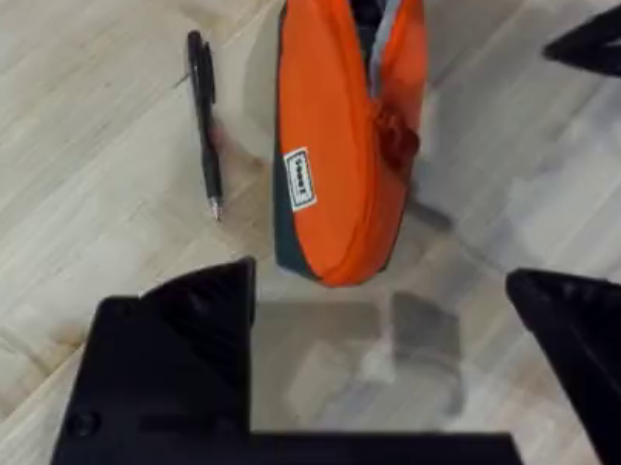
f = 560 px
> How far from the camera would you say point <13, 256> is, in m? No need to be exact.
0.36 metres
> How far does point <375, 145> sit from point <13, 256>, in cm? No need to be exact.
24 centimetres
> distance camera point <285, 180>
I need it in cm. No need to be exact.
38 centimetres
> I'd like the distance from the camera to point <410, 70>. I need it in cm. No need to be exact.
35 centimetres
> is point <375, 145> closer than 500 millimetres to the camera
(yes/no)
Yes
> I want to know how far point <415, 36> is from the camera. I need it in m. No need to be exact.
0.36 metres
